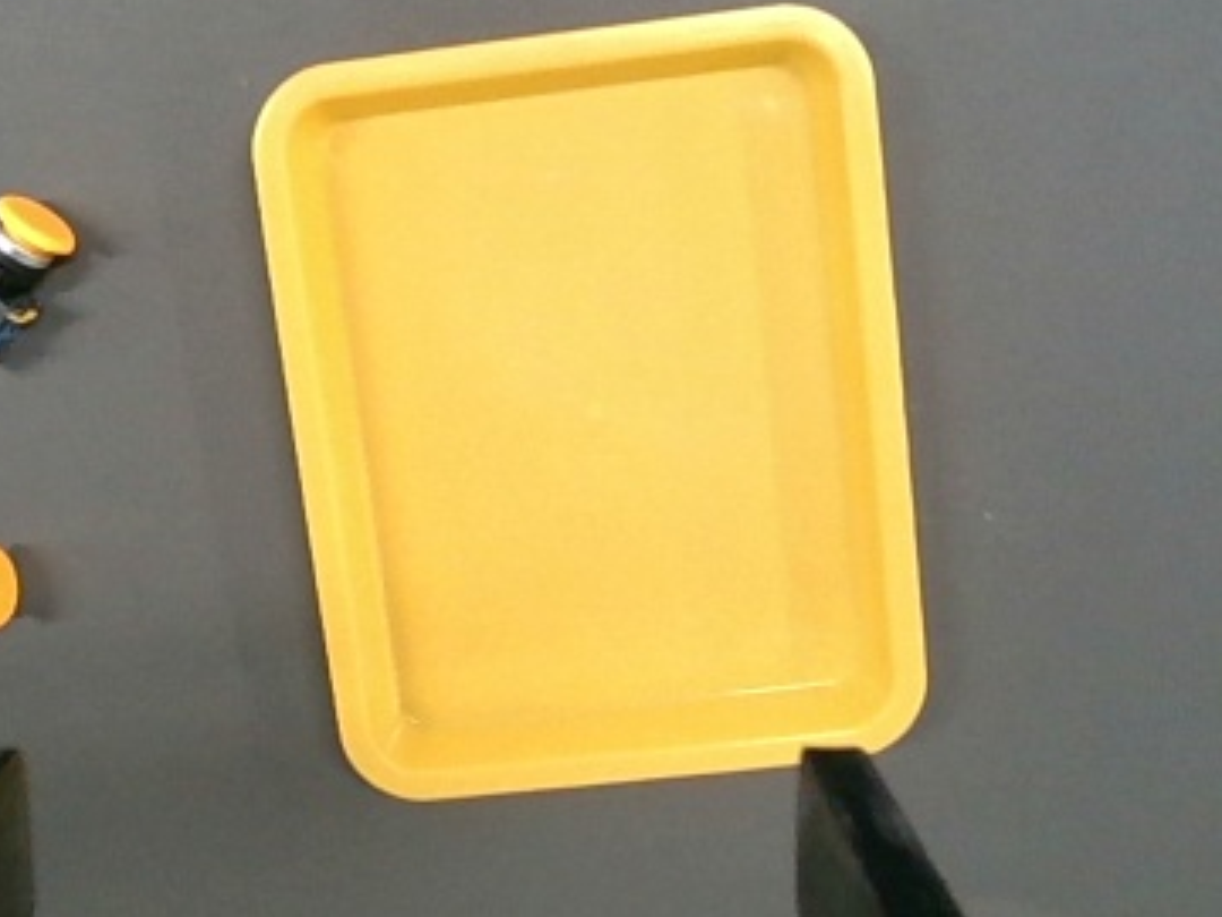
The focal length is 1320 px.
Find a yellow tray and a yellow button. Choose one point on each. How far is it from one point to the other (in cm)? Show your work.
Yellow tray: pixel (582, 276), depth: about 58.9 cm
Yellow button: pixel (39, 225), depth: about 58.1 cm
Difference across the image: about 24.2 cm
Depth difference = 58.9 - 58.1 = 0.8 cm
Distance = sqrt(difference across the image^2 + depth difference^2) = sqrt(24.2^2 + 0.8^2) = 24.2 cm
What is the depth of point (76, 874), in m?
0.647
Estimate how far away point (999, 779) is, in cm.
61.1
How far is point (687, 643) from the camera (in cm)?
60.9
